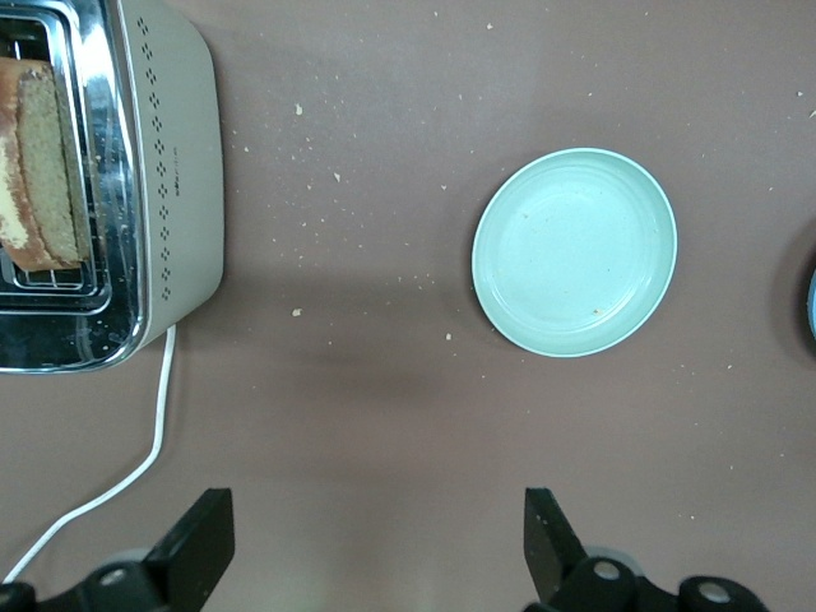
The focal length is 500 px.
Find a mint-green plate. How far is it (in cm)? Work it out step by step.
Location: (576, 241)
Opposite edges: (574, 149), (574, 356)
Span in the image = 356 − 149 = 207 px
Real span ≈ 19.9 cm
Depth = focal length × real span / span in the image = 500 × 19.9 / 207 = 48.1 cm
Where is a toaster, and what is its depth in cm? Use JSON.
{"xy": [131, 63], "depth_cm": 26.4}
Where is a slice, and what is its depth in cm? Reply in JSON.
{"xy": [38, 232], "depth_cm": 23.8}
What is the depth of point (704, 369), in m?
0.53
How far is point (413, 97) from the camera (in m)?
0.44
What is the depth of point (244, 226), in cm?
45.4
